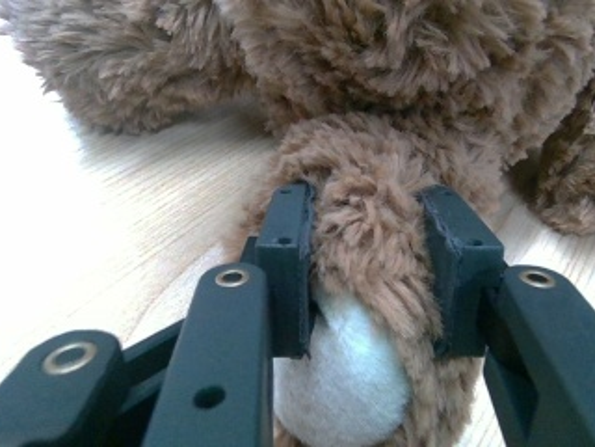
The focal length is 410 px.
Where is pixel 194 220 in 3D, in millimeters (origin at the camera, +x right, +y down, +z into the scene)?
(-36, -1, 148)

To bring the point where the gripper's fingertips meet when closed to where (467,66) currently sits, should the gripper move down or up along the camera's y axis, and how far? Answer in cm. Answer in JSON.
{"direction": "up", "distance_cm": 3.9}

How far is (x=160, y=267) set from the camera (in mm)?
136

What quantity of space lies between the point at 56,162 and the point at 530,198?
0.616 ft

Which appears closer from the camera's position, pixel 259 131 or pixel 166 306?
pixel 166 306

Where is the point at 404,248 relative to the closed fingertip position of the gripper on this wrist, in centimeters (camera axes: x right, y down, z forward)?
(0.1, 0.3, -2.9)

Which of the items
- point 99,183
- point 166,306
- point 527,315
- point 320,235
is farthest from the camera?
point 99,183

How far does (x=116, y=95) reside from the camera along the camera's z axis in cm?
15.8

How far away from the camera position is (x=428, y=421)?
0.075m

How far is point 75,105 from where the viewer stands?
0.543ft

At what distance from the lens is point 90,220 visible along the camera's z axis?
0.481ft

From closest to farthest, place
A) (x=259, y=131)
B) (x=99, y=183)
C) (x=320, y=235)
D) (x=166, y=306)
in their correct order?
(x=320, y=235) < (x=166, y=306) < (x=99, y=183) < (x=259, y=131)

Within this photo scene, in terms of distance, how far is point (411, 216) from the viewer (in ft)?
0.282

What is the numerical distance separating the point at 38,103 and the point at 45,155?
0.034m

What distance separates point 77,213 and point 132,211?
0.019 m

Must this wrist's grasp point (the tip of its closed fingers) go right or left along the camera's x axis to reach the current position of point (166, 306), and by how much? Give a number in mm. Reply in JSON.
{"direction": "left", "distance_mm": 61}

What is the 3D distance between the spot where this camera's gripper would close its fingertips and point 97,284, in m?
0.087

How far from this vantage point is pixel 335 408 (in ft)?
0.252

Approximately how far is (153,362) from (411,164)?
0.228 feet

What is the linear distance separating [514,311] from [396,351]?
2.3 centimetres

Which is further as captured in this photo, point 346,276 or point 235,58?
point 235,58

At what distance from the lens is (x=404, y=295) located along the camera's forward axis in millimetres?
76

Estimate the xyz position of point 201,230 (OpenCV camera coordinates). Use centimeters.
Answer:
(-3.3, 0.2, 14.5)

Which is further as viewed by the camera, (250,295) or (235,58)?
(235,58)

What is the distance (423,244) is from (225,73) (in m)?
0.115

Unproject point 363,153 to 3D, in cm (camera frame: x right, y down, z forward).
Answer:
(1.6, -1.7, 9.5)

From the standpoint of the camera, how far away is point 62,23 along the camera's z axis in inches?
5.90
